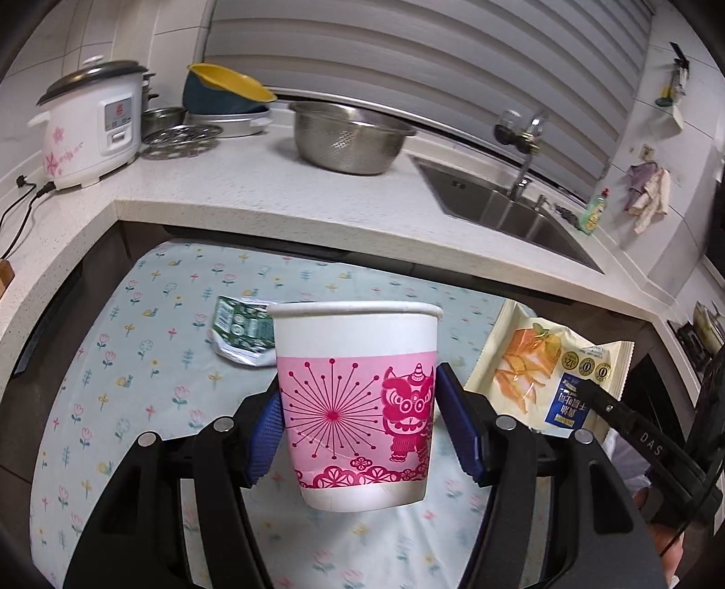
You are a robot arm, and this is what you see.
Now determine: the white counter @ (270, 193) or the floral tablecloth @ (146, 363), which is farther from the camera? the white counter
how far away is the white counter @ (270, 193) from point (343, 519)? 0.413 metres
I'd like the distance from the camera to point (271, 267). 0.380 metres
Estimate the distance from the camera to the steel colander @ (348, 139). 0.457 metres
